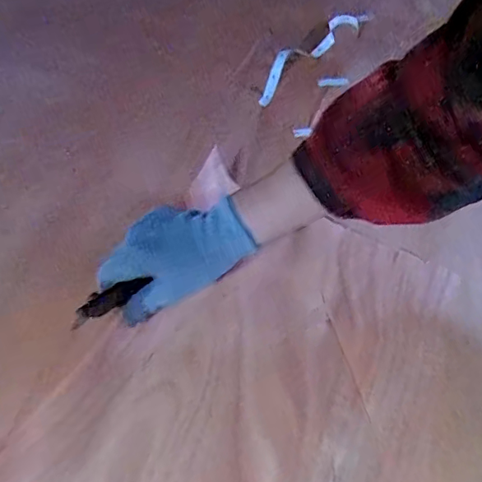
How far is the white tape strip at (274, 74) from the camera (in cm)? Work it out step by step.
Edges: (285, 49), (261, 107)
Real size ~ 9.3 cm
Size in the image = sqrt((285 - 261)**2 + (107 - 49)**2) = 63 px
Focal length ~ 510 px
Distance from the camera = focal length * real size / size in the image = 510 * 9.3 / 63 = 75.3 cm
